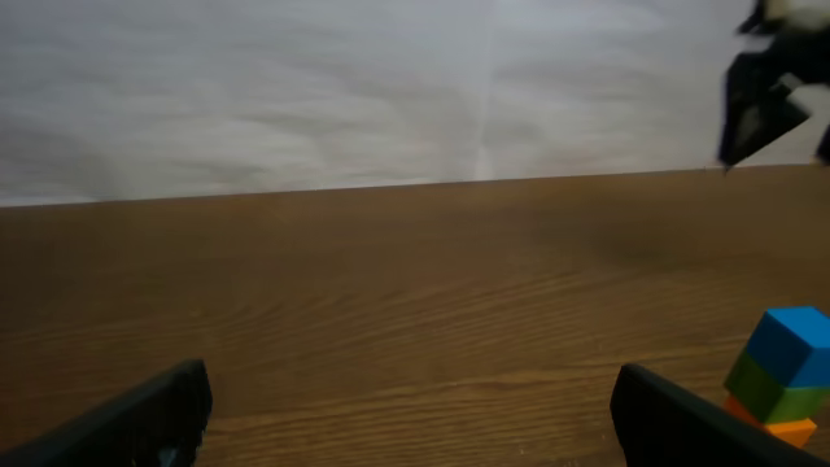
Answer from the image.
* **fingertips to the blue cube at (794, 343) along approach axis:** 9.9 cm
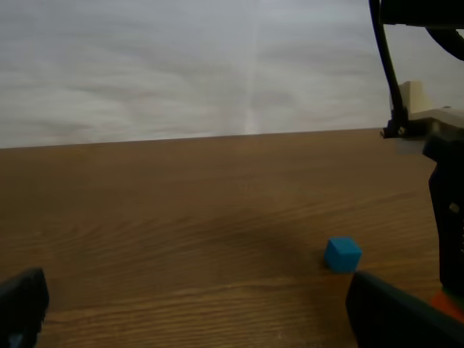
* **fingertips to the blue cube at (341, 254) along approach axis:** 20.1 cm
